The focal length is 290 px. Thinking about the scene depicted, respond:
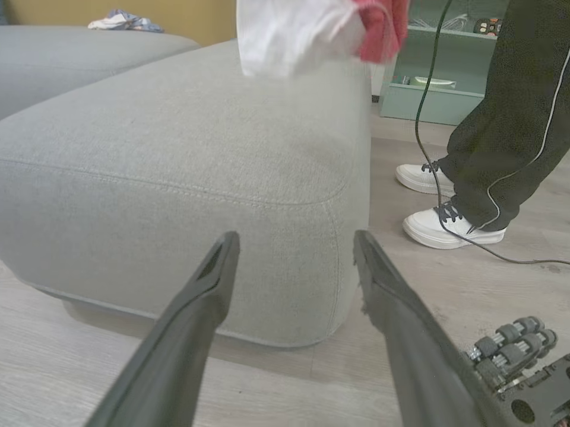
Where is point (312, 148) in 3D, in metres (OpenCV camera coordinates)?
(0.033, -0.080, 0.353)

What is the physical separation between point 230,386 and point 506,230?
822 mm

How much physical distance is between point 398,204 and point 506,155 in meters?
0.33

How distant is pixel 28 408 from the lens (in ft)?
1.44

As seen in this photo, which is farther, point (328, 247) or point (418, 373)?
point (328, 247)

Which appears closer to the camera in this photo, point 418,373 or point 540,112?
point 418,373

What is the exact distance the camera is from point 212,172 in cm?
31.4

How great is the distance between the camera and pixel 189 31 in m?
1.17

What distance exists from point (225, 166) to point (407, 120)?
4.600ft

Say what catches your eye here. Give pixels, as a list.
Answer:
- black cable (562, 261)

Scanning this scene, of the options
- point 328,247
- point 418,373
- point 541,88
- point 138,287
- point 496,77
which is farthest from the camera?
point 496,77

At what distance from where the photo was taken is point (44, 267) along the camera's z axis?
0.42 meters

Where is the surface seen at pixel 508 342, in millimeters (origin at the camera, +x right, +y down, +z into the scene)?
(267, 156, 329)

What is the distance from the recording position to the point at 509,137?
22.37 inches

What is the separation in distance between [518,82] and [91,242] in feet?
2.46

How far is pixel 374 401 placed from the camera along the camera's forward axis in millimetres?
451

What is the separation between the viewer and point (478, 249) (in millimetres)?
734

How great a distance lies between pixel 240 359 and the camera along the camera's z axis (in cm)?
50.1
